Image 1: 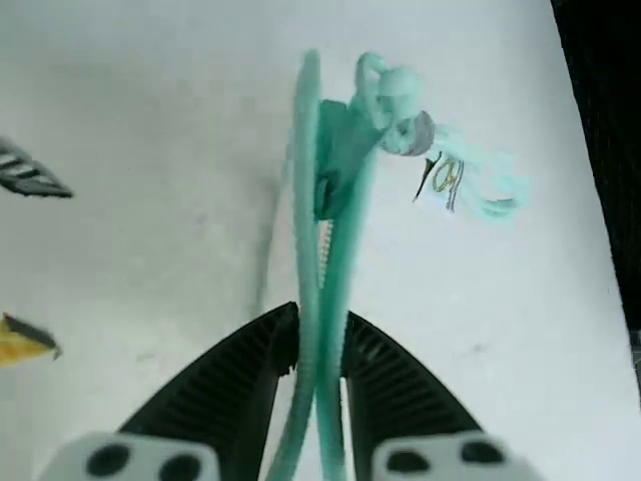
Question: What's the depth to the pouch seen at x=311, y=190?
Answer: I'd say 12.8 cm.

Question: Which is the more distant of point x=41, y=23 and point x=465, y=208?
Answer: Point x=465, y=208 is the more distant one.

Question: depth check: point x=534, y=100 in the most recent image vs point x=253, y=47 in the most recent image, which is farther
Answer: Looks like point x=534, y=100 in the most recent image.

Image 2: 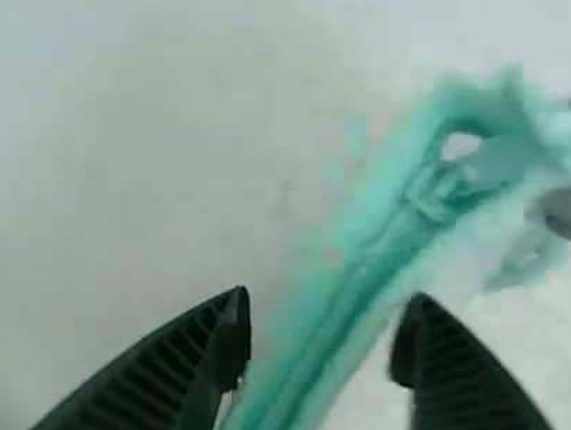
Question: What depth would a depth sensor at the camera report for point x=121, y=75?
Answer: I'd say 34.5 cm.

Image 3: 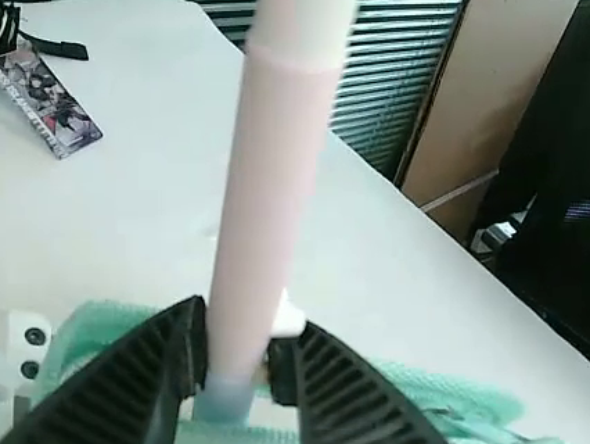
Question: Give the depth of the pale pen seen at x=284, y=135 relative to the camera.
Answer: Depth: 10.0 cm.

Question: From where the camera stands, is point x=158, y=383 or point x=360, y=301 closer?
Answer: Point x=158, y=383, I think.

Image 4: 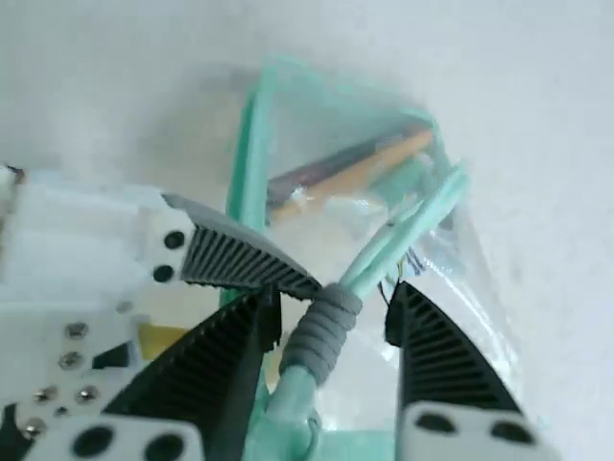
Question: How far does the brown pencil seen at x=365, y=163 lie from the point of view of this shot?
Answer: 28.9 cm, roughly.

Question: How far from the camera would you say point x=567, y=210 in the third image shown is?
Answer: About 63.6 cm.

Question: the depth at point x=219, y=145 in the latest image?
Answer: Approximately 28.0 cm.

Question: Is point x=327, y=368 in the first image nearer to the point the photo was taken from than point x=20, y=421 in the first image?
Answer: Yes

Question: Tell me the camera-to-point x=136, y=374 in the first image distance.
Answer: About 27.7 cm from the camera.

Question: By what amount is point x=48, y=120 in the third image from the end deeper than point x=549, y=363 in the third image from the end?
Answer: Approximately 7.1 cm.

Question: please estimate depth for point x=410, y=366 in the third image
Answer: Depth: 43.5 cm.

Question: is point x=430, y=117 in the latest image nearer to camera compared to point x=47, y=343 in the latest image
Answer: No

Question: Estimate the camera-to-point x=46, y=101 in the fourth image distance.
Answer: Around 27.0 cm.

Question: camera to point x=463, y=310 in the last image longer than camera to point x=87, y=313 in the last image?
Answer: Yes

